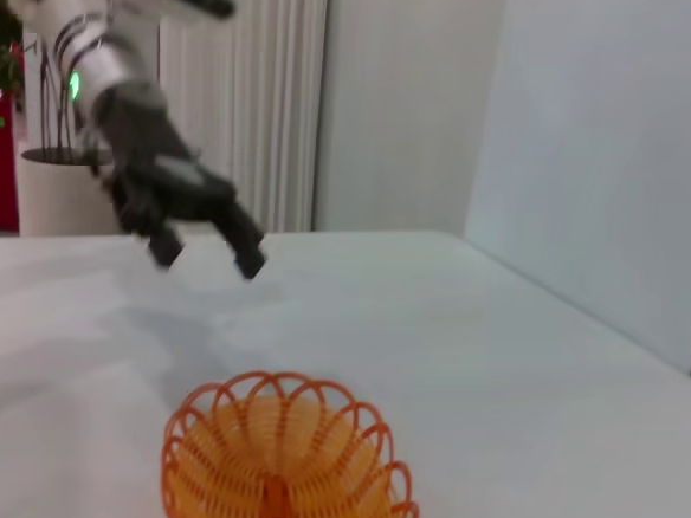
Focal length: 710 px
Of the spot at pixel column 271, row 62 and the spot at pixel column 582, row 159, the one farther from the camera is the spot at pixel column 271, row 62.
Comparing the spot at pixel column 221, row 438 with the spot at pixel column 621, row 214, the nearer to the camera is the spot at pixel column 221, row 438.
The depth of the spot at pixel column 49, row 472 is 421 mm.
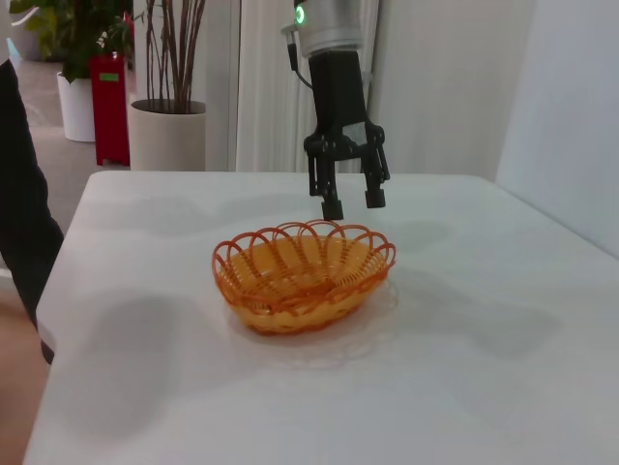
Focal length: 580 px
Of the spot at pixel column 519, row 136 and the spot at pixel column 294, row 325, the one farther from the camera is the spot at pixel column 519, row 136.
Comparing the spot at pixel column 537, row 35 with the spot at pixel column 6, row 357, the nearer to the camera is the spot at pixel column 537, row 35.
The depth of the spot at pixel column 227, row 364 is 429 mm.
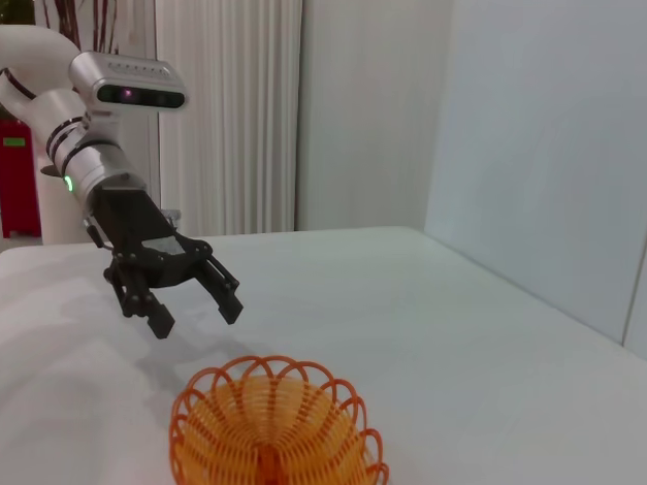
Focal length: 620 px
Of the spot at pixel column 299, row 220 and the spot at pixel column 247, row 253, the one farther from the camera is the spot at pixel column 299, row 220.
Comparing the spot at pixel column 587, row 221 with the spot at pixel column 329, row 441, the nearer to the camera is the spot at pixel column 329, row 441.
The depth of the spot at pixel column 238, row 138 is 1600 mm.
